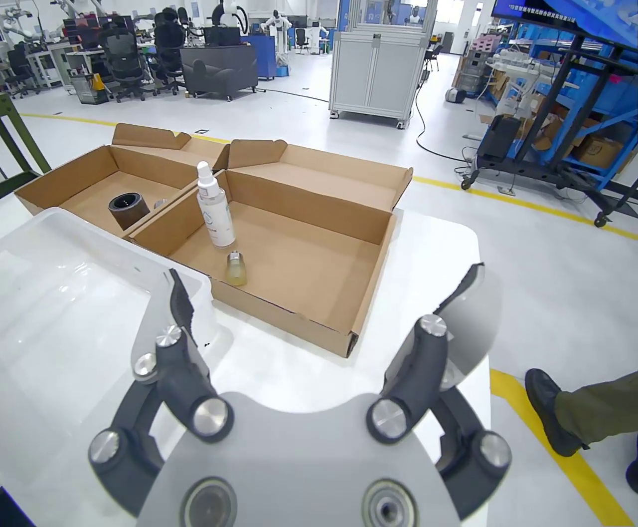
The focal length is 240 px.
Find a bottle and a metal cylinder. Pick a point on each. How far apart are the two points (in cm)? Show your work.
Bottle: pixel (211, 196), depth ≈ 32.8 cm
Metal cylinder: pixel (129, 207), depth ≈ 36.0 cm
Gap in the image plane ≈ 14.1 cm
Depth gap = 36.0 − 32.8 = 3.2 cm
Straight-line distance = √(gap in the image plane² + depth gap²) = √(14.1² + 3.2²) = 14.5 cm
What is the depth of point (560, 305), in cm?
106.3
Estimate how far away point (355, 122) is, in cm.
280.2
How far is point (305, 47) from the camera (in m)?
5.520
